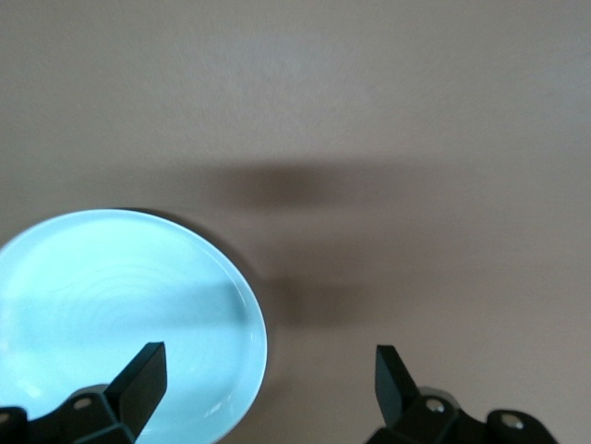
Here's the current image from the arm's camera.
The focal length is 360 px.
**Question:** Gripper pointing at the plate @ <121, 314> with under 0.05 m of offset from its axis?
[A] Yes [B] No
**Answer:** B

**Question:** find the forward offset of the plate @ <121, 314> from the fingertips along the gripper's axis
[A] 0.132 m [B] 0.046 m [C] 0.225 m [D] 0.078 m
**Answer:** D

